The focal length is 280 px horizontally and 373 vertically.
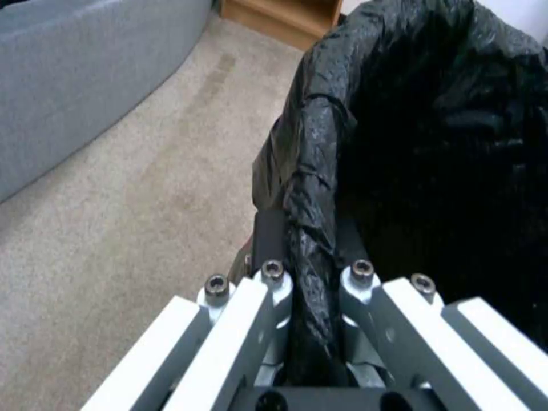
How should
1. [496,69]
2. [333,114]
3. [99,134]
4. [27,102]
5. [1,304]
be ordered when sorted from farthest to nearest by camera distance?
[99,134], [27,102], [1,304], [496,69], [333,114]

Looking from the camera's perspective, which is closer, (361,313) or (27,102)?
(361,313)

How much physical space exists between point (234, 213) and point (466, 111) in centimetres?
39.4

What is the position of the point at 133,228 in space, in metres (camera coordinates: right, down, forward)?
(-0.225, 0.027, 0.441)

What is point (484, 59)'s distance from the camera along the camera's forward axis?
0.151 m

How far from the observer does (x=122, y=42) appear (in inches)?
19.77

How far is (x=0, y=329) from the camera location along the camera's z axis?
0.321 m

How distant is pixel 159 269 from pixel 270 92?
1.637ft

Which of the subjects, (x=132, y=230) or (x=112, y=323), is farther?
(x=132, y=230)

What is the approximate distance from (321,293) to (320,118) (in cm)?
4.9

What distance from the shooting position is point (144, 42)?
55.6cm

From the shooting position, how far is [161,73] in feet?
2.125

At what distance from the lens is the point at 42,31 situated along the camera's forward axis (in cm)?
36.5

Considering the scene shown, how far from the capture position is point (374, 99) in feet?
0.505

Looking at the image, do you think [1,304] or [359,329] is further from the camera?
[1,304]

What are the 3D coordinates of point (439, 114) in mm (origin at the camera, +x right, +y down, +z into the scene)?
(103, -42, 173)

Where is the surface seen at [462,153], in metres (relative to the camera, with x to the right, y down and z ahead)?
(0.124, -0.026, 0.184)

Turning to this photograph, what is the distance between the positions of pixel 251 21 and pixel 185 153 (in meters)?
0.576

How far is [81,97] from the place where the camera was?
455mm

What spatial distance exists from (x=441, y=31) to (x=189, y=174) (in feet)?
1.526

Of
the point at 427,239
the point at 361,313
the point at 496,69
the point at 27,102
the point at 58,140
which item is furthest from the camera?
the point at 58,140

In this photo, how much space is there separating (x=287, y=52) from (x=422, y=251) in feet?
2.726

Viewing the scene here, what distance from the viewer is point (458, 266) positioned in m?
0.222
